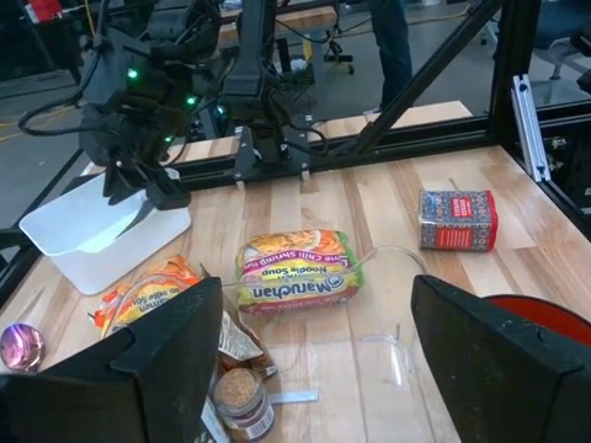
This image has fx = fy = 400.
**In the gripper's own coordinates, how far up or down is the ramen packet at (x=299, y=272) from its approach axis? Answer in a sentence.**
Move the gripper 13.6 centimetres down.

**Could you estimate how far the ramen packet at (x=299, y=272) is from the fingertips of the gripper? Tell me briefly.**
About 31.6 centimetres straight-line.

